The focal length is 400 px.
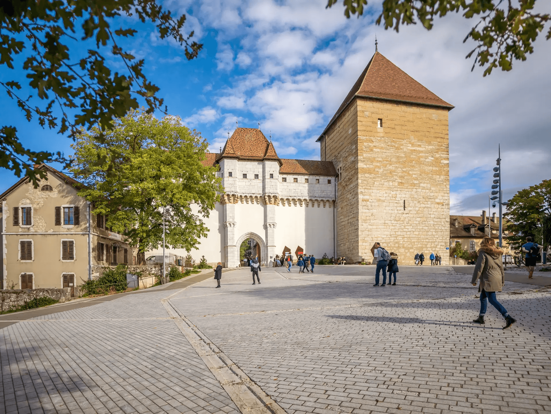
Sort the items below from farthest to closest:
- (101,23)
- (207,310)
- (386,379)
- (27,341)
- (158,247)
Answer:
(158,247)
(207,310)
(27,341)
(386,379)
(101,23)

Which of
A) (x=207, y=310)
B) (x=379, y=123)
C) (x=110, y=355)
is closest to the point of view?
(x=110, y=355)

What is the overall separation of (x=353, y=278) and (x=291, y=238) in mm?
23831

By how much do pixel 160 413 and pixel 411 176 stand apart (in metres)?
41.5

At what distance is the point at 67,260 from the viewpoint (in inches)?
1129

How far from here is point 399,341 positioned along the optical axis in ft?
21.9

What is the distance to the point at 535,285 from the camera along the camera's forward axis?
44.2 ft

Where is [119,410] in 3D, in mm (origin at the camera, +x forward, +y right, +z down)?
(4395, -1733, 2262)

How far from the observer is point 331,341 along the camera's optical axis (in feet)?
22.8

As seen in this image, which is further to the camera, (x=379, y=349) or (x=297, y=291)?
(x=297, y=291)

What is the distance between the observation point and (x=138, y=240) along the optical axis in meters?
28.6

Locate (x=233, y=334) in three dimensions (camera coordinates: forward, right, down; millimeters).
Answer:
(8164, -859, 2626)

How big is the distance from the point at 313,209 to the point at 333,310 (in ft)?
120

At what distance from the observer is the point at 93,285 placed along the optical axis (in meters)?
22.8

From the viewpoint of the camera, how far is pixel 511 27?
3252mm

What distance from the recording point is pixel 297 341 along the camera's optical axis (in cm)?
711

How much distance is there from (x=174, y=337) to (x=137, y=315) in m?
4.40

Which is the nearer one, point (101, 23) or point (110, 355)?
point (101, 23)

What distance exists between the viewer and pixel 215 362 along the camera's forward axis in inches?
237

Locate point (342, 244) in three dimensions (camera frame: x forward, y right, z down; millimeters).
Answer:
(44719, 7595, 4248)

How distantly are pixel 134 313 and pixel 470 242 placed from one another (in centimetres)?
5880

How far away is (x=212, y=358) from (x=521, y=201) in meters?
49.3

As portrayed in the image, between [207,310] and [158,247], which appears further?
[158,247]
